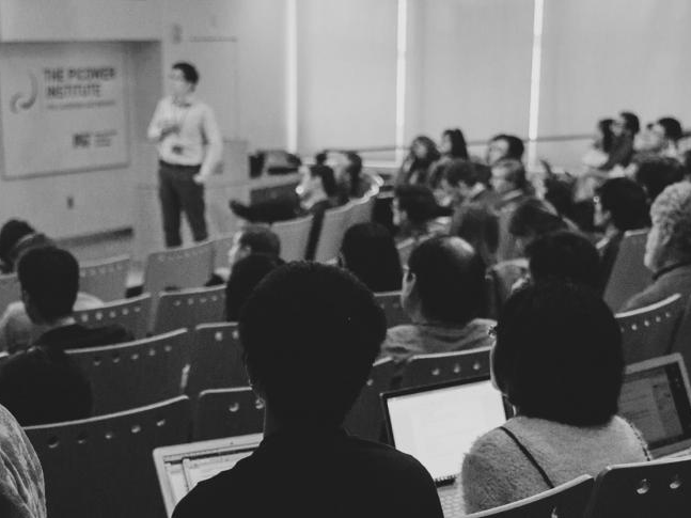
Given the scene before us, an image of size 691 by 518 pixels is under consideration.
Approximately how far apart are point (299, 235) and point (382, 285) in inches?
90.2

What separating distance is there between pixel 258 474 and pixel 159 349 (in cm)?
193

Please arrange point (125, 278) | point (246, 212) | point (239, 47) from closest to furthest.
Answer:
point (125, 278) → point (246, 212) → point (239, 47)

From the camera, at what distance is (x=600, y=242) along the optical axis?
5160mm

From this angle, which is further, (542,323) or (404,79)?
(404,79)

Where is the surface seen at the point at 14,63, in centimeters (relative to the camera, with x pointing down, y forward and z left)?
(-155, 890, 262)

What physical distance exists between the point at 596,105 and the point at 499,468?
11.2 metres

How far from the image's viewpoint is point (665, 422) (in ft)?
9.05

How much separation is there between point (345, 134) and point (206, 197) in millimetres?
4611

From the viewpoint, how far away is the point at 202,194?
337 inches

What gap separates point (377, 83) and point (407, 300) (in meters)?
10.1

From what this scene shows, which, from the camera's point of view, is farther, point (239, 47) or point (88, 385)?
point (239, 47)

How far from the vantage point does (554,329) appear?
1947 millimetres

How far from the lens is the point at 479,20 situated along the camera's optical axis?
1280cm

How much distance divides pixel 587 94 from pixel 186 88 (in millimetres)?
5646

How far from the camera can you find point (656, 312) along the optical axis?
3.46 m

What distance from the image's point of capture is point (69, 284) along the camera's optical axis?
352cm

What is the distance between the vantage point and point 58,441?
228 cm

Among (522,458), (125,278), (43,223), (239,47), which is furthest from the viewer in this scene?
(239,47)

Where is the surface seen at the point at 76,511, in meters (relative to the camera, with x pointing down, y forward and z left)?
(0.54, 2.40, 0.57)

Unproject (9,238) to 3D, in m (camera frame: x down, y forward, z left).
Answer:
(-0.10, 5.39, 1.61)

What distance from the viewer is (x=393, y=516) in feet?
4.53

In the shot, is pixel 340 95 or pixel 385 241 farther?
pixel 340 95
